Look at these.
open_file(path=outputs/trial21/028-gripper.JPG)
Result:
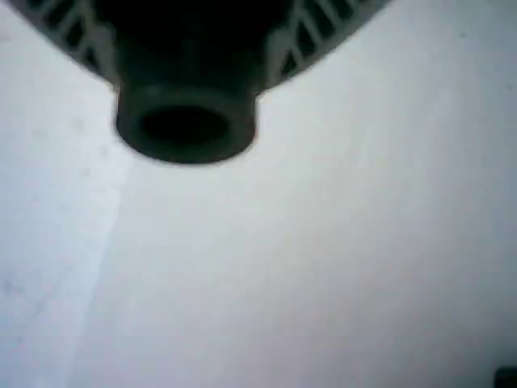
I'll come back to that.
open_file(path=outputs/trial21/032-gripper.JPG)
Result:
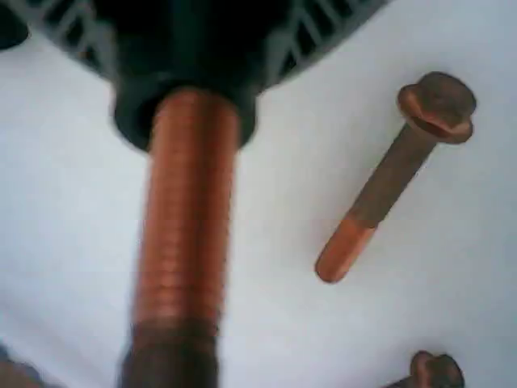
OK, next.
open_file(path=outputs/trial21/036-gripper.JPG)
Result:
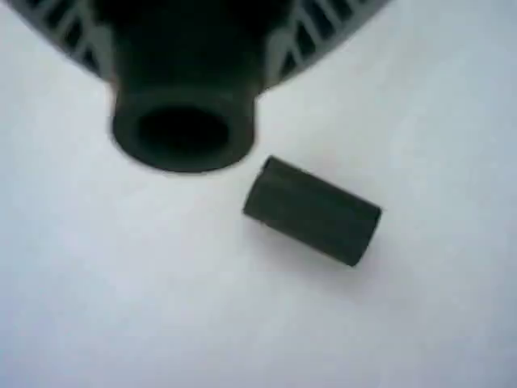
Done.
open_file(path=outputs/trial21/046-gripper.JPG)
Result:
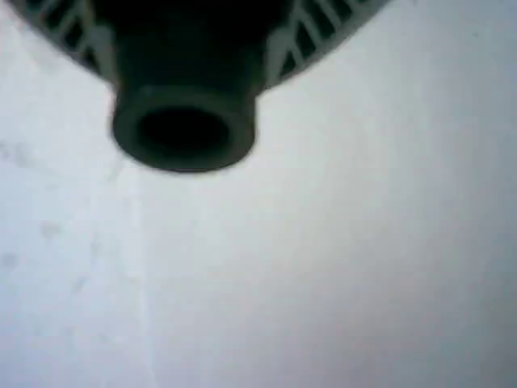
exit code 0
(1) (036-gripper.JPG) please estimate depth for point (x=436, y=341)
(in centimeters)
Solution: 27.3 centimetres.
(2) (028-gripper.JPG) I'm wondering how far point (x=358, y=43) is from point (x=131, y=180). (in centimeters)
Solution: 19.1 centimetres.
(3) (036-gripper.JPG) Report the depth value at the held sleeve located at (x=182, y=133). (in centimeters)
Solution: 8.0 centimetres.
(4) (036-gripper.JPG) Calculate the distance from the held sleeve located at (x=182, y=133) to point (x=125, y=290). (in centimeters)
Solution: 22.2 centimetres.
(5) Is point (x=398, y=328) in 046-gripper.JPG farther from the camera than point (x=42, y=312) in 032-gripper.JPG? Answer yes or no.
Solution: Yes.
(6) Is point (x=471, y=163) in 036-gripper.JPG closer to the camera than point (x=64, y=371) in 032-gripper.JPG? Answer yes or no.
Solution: No.
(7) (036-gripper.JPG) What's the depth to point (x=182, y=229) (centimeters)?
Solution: 26.0 centimetres.
